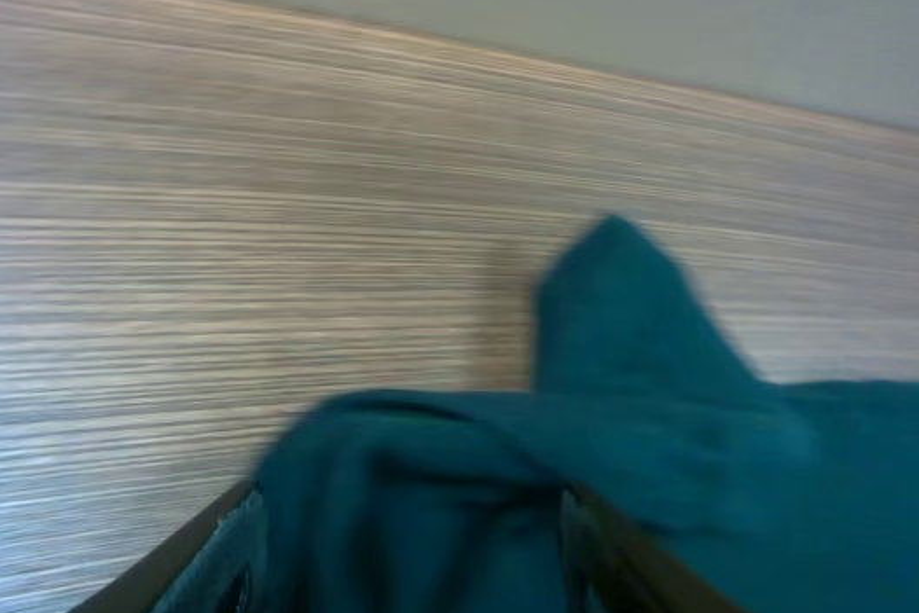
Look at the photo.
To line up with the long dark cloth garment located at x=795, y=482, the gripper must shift right.
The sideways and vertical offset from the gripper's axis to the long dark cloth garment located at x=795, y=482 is 132 millimeters right and 69 millimeters down.
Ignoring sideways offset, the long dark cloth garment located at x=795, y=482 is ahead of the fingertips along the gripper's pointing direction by 78 millimeters.
